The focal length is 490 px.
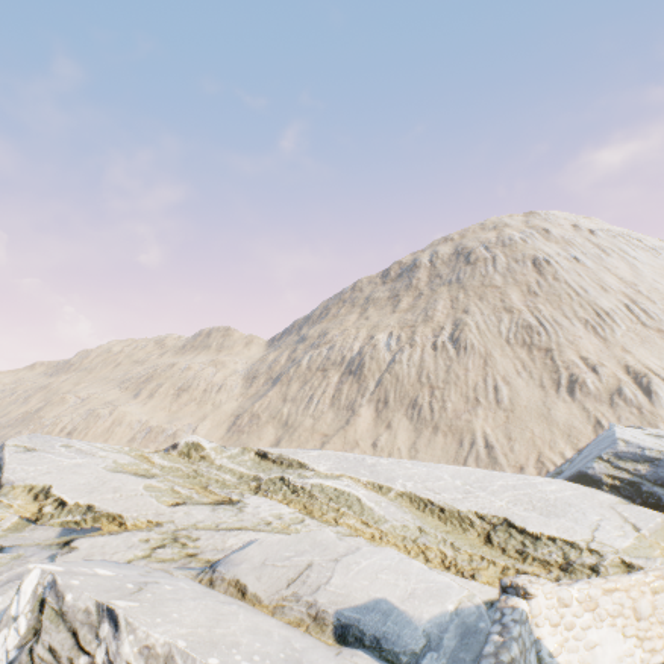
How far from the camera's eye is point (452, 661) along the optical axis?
24.1ft

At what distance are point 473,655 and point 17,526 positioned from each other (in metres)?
10.3

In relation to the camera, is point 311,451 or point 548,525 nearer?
point 548,525

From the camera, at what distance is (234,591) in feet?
26.3

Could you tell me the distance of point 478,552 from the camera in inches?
530

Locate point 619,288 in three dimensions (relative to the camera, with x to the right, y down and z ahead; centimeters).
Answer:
(3710, -551, 6613)

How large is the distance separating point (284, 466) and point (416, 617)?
336 inches

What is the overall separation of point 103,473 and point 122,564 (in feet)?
21.2

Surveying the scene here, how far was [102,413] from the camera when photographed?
73.3m

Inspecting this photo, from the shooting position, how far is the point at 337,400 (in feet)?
201

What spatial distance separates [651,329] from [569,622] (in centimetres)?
5817

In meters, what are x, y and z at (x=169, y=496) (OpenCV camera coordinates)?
(-4.37, 4.40, 12.66)

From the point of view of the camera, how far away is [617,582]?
32.1ft

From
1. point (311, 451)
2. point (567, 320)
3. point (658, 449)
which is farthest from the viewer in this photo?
point (567, 320)

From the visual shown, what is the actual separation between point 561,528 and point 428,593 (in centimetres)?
779

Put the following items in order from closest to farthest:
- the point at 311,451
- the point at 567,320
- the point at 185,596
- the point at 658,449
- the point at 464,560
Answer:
1. the point at 185,596
2. the point at 464,560
3. the point at 311,451
4. the point at 658,449
5. the point at 567,320

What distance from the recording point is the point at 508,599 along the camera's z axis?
8584 millimetres

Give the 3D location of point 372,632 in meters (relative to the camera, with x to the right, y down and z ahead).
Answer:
(0.58, 4.56, 7.46)

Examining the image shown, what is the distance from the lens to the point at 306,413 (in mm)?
61409

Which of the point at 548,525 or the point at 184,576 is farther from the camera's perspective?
the point at 548,525

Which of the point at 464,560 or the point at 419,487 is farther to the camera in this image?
the point at 419,487

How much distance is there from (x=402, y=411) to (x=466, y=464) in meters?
11.7

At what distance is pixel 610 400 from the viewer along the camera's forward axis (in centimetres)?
4702
